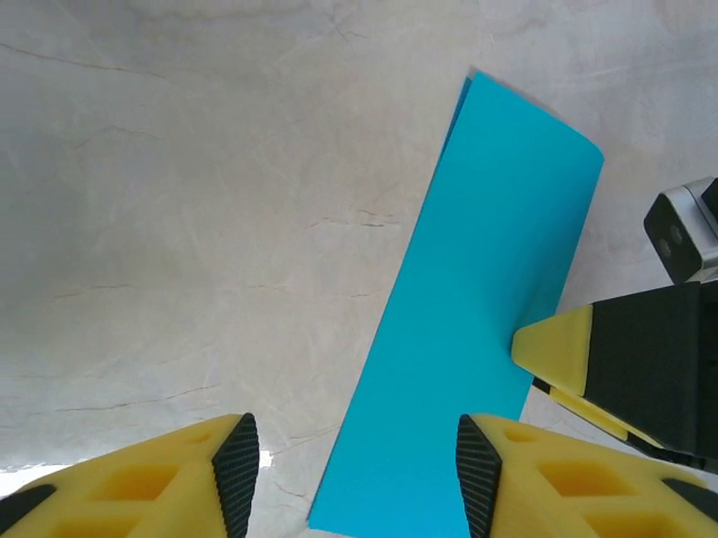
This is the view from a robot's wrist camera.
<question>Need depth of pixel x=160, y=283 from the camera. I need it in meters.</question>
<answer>I'd estimate 0.126 m.</answer>
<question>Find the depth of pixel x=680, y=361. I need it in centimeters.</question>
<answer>15.1 cm from the camera.</answer>
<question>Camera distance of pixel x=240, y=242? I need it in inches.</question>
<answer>The depth is 5.4 in.</answer>
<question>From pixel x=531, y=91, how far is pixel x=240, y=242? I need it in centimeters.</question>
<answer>approx 16.2 cm</answer>
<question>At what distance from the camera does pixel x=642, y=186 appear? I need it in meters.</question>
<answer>Roughly 0.303 m from the viewpoint.</answer>
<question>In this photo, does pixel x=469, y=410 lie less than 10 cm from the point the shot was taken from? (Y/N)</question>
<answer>N</answer>
